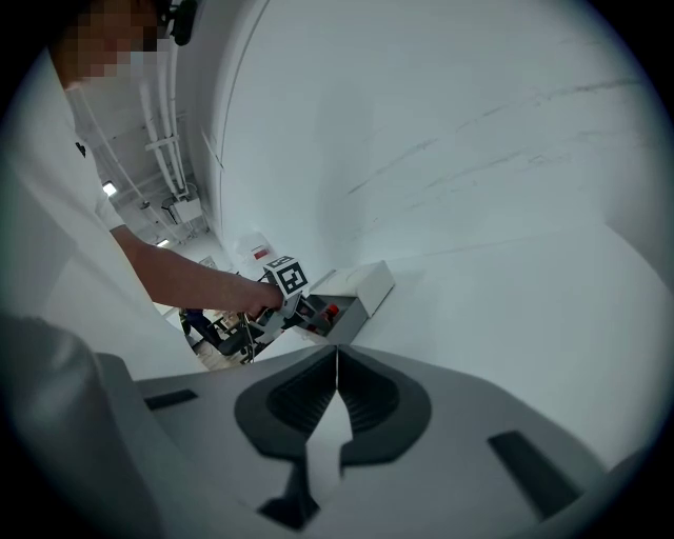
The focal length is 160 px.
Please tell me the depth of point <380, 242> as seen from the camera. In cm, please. approx. 54.3cm
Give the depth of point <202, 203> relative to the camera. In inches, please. approx. 108.0in
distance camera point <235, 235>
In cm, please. approx. 197.2cm
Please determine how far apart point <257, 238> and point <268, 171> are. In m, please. approx. 0.634m
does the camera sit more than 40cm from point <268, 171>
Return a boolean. true
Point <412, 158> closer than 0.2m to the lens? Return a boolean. false
